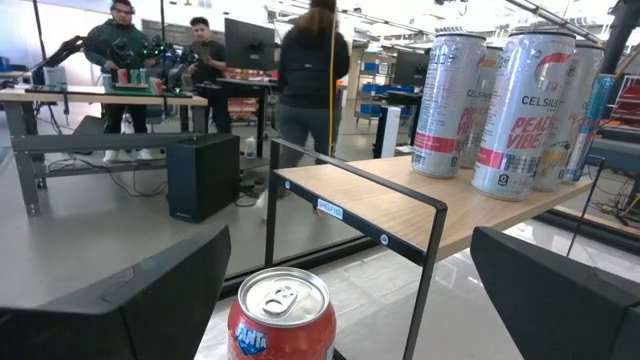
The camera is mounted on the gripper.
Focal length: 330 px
Q: If the white can located at <538, 50> and the red canned beverage located at <281, 325> traded places, would the red canned beverage located at <281, 325> end up to the left or right of the white can located at <538, 50>?
A: Right.
Q: Suppose something hits the red canned beverage located at <281, 325> on the side opposite the white can located at <538, 50>. Does the red canned beverage located at <281, 325> move left or right in the image?
A: Right.
Q: If a function returns true when its first argument is farther from the camera, does `check(the red canned beverage located at <281, 325>, the white can located at <538, 50>)` return true?
A: No.
